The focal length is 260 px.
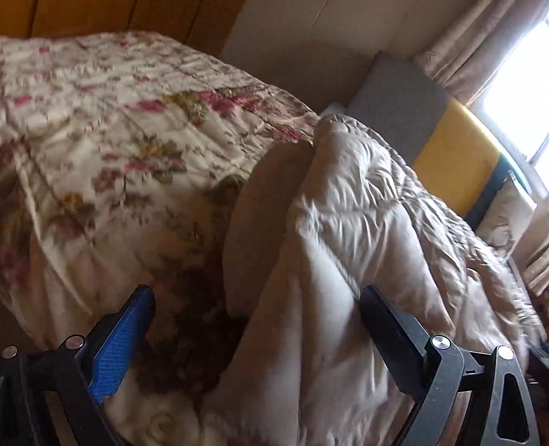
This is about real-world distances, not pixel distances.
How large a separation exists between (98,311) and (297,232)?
11.0 cm

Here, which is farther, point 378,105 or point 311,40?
point 311,40

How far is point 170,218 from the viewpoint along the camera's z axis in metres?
0.169

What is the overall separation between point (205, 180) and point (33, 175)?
0.147 metres

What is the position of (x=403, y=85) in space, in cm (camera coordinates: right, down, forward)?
(58.0, -59.9, 95.1)

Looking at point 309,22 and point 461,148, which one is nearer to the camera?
point 461,148

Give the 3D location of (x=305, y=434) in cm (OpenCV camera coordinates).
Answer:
(1.4, 8.3, 7.9)

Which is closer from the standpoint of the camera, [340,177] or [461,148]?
[340,177]

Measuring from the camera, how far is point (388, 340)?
86 mm

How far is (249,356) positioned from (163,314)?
0.198 feet

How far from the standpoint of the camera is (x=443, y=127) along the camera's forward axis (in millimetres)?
955

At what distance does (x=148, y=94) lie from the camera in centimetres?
30.3

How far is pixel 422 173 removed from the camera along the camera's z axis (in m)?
1.040

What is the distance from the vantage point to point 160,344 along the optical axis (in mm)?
116

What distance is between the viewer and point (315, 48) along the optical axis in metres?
1.183

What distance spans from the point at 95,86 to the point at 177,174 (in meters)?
0.214

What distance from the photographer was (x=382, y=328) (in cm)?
9.2

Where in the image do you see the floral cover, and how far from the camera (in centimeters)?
[87, 124], 19.6 centimeters
